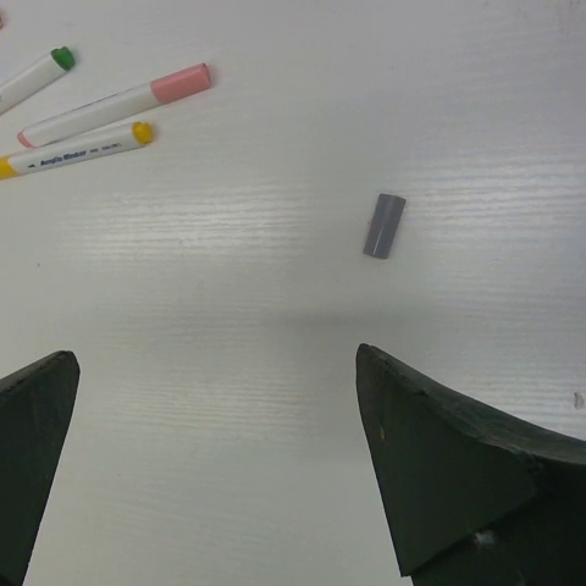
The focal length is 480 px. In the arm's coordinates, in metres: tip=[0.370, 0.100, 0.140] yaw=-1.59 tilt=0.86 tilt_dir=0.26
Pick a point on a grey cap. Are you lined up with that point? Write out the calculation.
Grey cap: at (391, 206)
Where the gripper would land if lowered straight down: (289, 320)
Error right in the picture ≈ 0.051 m
Error up in the picture ≈ 0.056 m
Picture right, in the arm's axes = (cos(yaw), sin(yaw)) = (cos(-1.59), sin(-1.59)) = (-0.019, -1.000)
Picture up, in the arm's axes = (-sin(yaw), cos(yaw)) = (1.000, -0.019)
Move = error right × picture right + error up × picture up = 0.051 × (-0.019, -1.000) + 0.056 × (1.000, -0.019) = (0.055, -0.052) m
Goal = tip + move = (0.370, 0.100) + (0.055, -0.052) = (0.425, 0.048) m
Distance to move = √(0.055² + (-0.052)²) = 0.076 m
Lined up (within 0.02 m)? 0.076 ≥ 0.02, so no
